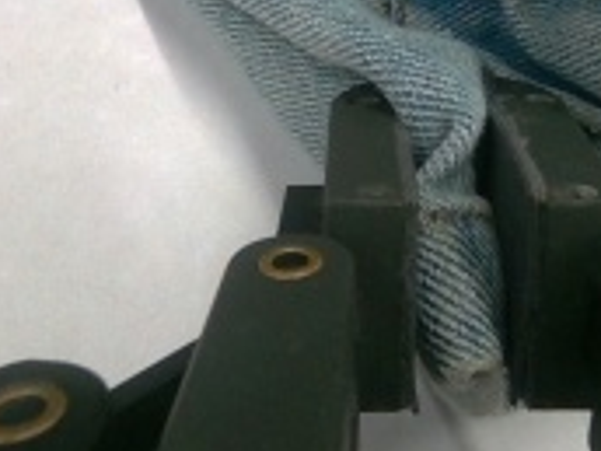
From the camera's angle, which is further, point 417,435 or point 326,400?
point 417,435

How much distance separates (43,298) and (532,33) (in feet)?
0.243

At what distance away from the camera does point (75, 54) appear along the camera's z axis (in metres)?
0.124

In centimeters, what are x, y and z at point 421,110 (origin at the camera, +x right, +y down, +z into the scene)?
(1.4, -1.3, 8.4)

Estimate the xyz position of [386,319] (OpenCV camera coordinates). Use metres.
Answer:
(0.008, 0.009, 0.073)

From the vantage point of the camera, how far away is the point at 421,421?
104 mm

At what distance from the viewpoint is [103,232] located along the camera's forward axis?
4.44 inches

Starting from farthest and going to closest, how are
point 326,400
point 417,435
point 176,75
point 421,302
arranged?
point 176,75 > point 417,435 > point 421,302 > point 326,400

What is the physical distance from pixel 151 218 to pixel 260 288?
2.02 inches

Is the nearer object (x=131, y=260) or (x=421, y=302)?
(x=421, y=302)

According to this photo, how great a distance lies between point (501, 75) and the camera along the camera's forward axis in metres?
0.094

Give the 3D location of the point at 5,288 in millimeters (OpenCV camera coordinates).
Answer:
(-40, 8, 109)

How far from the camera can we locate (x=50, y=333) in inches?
4.21

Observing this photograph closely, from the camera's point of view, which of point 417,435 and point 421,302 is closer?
point 421,302

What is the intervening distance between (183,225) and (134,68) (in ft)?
0.095

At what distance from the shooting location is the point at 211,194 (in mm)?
116

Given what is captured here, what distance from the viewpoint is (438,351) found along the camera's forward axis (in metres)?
0.076

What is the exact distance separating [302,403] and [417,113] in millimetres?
41

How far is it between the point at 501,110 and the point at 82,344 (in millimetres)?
63

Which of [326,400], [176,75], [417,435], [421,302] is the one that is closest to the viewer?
[326,400]

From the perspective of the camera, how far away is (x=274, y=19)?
0.097 meters

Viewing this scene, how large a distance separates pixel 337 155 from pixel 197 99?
0.162 ft

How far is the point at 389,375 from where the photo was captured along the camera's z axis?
7.5cm
